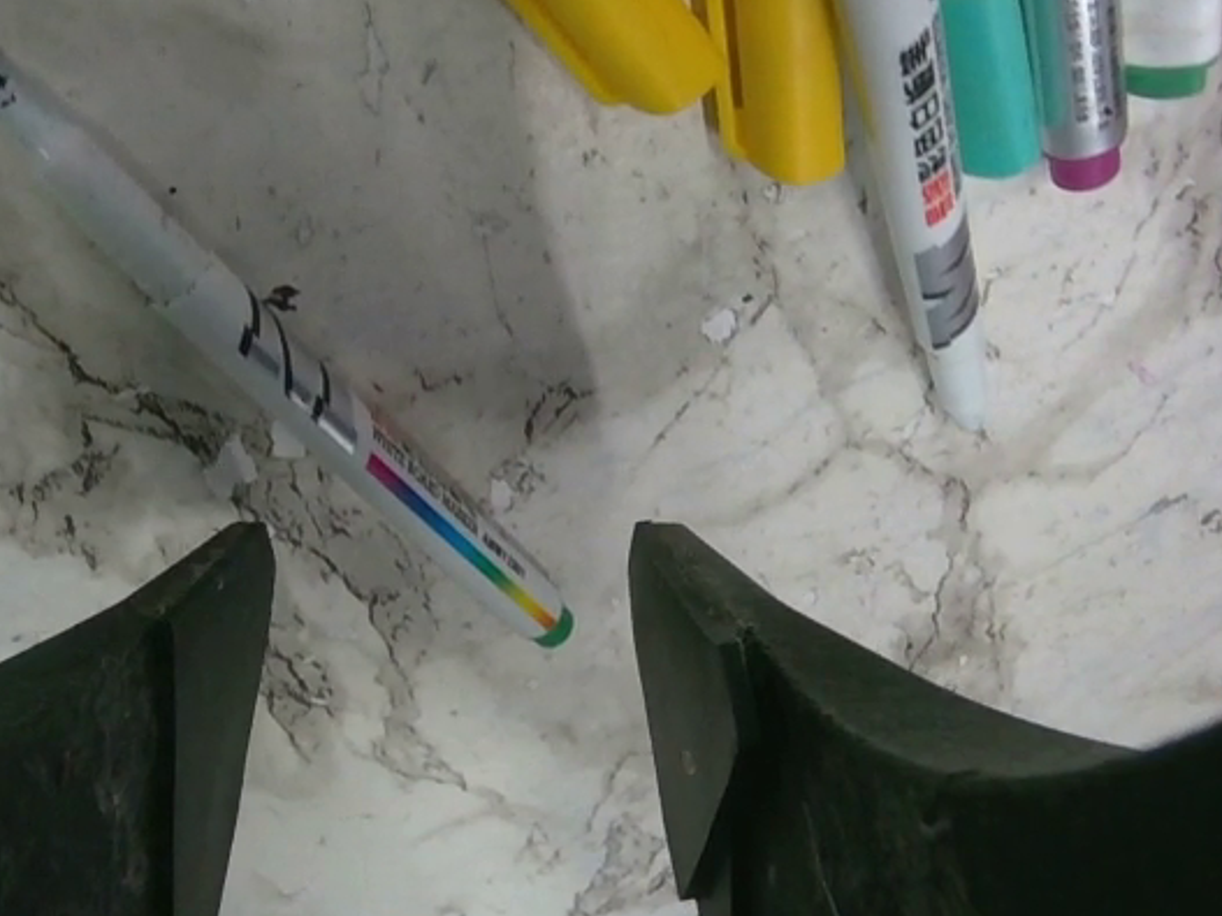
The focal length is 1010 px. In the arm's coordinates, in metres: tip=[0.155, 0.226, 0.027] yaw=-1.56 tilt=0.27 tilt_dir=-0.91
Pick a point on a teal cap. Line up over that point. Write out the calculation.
Teal cap: pixel (993, 93)
Spot straight below the gripper: (444, 509)
Gap right in the image ~ 0.071 m
Gap up in the image ~ 0.060 m
Image right, in the arm's axes = (cos(yaw), sin(yaw)) = (cos(-1.56), sin(-1.56)) = (0.011, -1.000)
Image up, in the arm's axes = (-sin(yaw), cos(yaw)) = (1.000, 0.011)
Move = gap right * image right + gap up * image up = 0.071 * (0.011, -1.000) + 0.060 * (1.000, 0.011) = (0.061, -0.070) m
New position = tip + move = (0.155, 0.226) + (0.061, -0.070) = (0.216, 0.156) m
Distance to move = sqrt(0.061**2 + (-0.070)**2) = 0.093 m
Lined up before the move (within 0.02 m)? 0.093 >= 0.02, so no
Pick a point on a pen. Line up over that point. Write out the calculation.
Pen: pixel (207, 304)
Spot straight below the gripper: (444, 509)
Gap right in the image ~ -0.028 m
Gap up in the image ~ 0.041 m
Image right, in the arm's axes = (cos(yaw), sin(yaw)) = (cos(-1.56), sin(-1.56)) = (0.011, -1.000)
Image up, in the arm's axes = (-sin(yaw), cos(yaw)) = (1.000, 0.011)
Move = gap right * image right + gap up * image up = -0.028 * (0.011, -1.000) + 0.041 * (1.000, 0.011) = (0.041, 0.028) m
New position = tip + move = (0.155, 0.226) + (0.041, 0.028) = (0.196, 0.254) m
Distance to move = sqrt(0.041**2 + 0.028**2) = 0.050 m
Lined up before the move (within 0.02 m)? 0.050 >= 0.02, so no
